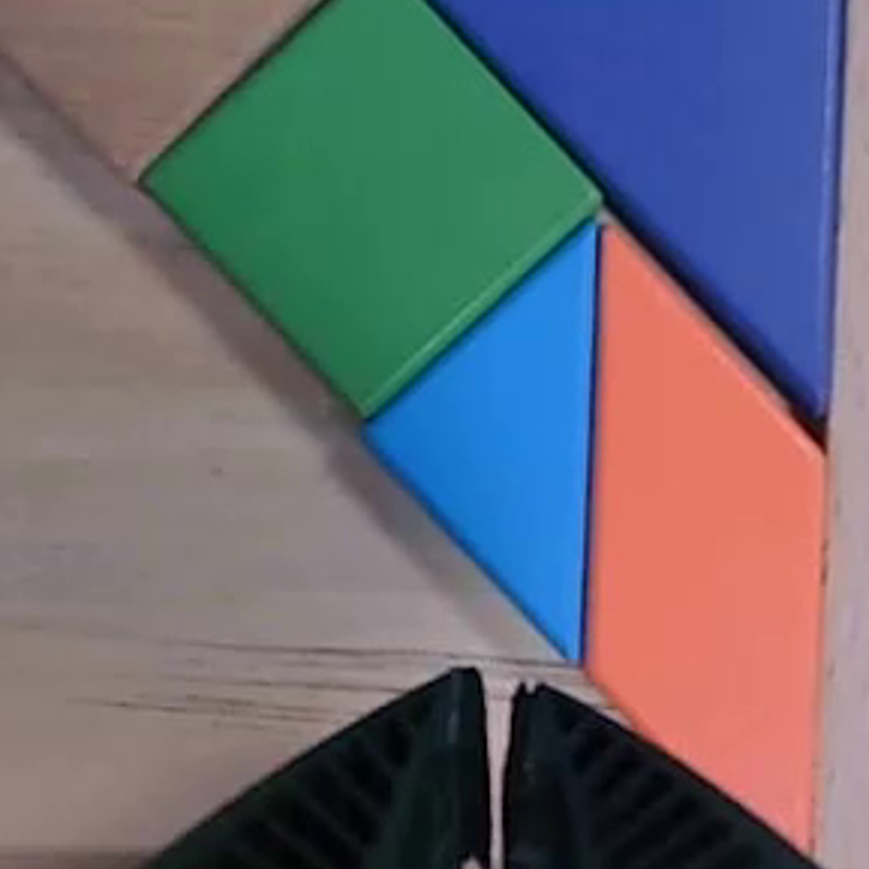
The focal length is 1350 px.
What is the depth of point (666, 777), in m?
0.111
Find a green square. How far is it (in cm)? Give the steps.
Pixel: (377, 166)
Edge pixels: (261, 67), (487, 309)
Size in the image = sqrt((487 - 261)^2 + (309 - 67)^2) = 331 px
True size ≈ 3.4 cm
Depth = focal length * true size / size in the image = 1350 * 3.4 / 331 = 13.9 cm
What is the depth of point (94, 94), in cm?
14.3
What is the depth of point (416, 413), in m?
0.141
